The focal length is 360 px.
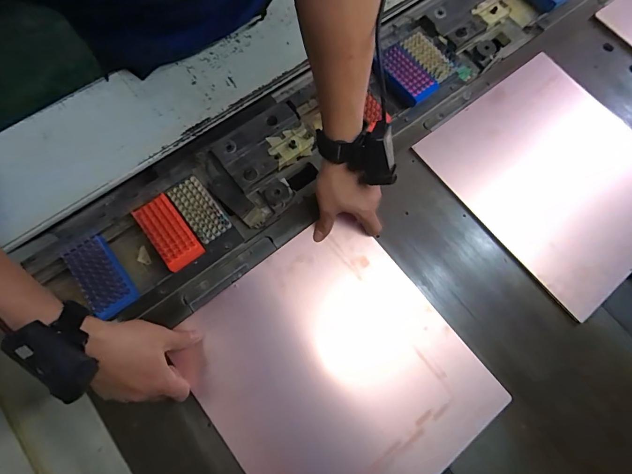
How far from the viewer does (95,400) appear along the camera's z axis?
477 millimetres

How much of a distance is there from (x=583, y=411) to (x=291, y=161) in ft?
1.81

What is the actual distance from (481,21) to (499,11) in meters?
0.04

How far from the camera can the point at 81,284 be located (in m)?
0.49

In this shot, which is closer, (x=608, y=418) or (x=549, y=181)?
(x=608, y=418)

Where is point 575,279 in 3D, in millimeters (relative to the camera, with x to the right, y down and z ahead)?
(377, 62, 525)

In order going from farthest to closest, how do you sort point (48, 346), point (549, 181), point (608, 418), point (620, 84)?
point (620, 84), point (549, 181), point (608, 418), point (48, 346)

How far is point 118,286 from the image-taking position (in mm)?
496

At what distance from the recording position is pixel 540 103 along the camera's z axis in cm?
63.3

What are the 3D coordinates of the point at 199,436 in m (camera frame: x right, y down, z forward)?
(-0.149, 0.256, 0.462)

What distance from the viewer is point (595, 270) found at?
0.54m

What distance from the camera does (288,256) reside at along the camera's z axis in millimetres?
520

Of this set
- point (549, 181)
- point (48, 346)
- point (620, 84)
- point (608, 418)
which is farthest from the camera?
point (620, 84)

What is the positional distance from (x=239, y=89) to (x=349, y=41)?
0.27 metres

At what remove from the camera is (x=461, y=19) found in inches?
27.26

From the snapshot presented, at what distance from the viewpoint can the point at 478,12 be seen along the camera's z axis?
70.2cm

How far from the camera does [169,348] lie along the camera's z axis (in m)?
0.43

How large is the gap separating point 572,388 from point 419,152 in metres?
0.40

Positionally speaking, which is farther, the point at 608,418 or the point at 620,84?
the point at 620,84

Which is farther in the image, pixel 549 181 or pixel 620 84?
pixel 620 84

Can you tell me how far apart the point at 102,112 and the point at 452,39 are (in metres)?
0.62

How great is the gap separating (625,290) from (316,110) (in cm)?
55.9

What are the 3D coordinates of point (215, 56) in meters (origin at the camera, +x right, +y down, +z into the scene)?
(-0.161, -0.289, 0.578)
